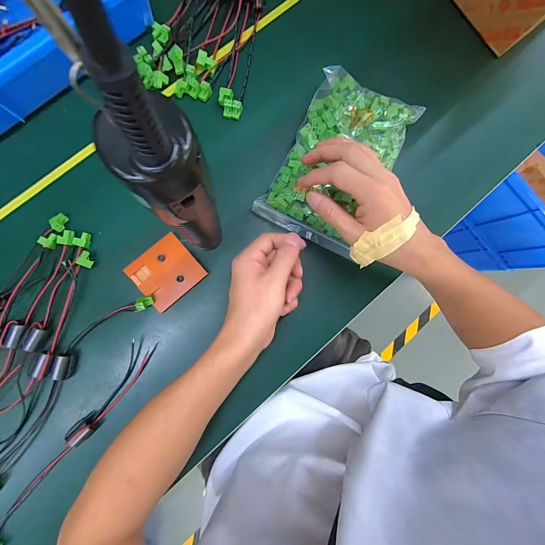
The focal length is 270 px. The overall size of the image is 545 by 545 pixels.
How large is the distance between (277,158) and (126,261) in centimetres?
24.6

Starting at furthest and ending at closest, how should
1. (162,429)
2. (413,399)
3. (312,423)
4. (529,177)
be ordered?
1. (529,177)
2. (312,423)
3. (413,399)
4. (162,429)

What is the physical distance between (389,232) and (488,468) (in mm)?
201

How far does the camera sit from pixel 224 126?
0.365m

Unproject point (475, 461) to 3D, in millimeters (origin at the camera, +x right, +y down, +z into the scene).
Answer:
(160, 149, 214)

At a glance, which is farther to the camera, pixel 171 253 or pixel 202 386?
pixel 171 253

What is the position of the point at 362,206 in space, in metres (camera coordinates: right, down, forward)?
(0.085, -0.063, 0.257)

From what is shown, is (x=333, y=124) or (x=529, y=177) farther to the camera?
(x=529, y=177)

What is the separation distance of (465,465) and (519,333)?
16.2 cm

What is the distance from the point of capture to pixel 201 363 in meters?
0.274

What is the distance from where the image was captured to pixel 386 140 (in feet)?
1.180

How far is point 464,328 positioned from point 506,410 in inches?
4.05

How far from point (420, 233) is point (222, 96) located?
30.0 cm

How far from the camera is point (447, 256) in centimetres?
28.3

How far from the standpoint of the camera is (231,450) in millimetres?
399

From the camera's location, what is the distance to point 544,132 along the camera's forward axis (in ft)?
1.346

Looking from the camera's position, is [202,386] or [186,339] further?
[186,339]

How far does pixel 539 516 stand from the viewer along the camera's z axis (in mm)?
172

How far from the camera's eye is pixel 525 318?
0.286 m

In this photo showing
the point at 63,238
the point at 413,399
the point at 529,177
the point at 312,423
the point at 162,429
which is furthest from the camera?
the point at 529,177

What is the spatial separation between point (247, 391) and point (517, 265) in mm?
1030

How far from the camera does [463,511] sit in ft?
0.620

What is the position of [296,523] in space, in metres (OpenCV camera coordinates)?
(0.020, 0.215, 0.233)
